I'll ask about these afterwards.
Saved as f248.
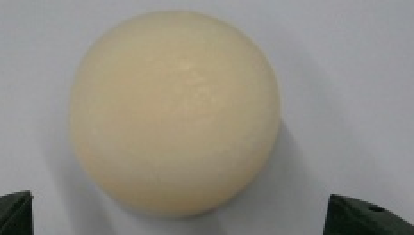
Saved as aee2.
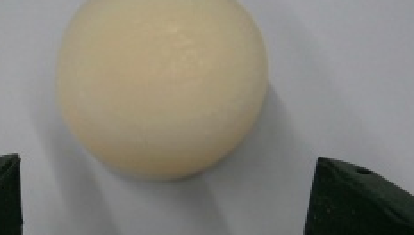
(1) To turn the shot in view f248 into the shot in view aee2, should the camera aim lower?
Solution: yes
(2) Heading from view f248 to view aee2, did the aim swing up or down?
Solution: down
